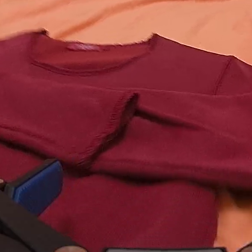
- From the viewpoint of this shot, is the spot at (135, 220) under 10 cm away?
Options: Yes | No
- No
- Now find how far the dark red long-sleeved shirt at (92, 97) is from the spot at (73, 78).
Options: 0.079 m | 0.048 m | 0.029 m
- 0.079 m
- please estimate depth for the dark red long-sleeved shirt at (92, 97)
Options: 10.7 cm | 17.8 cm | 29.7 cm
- 29.7 cm
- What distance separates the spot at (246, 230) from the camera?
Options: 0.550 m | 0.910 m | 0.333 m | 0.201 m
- 0.201 m
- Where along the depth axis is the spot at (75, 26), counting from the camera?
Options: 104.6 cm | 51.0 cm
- 51.0 cm
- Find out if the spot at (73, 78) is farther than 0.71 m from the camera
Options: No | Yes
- No
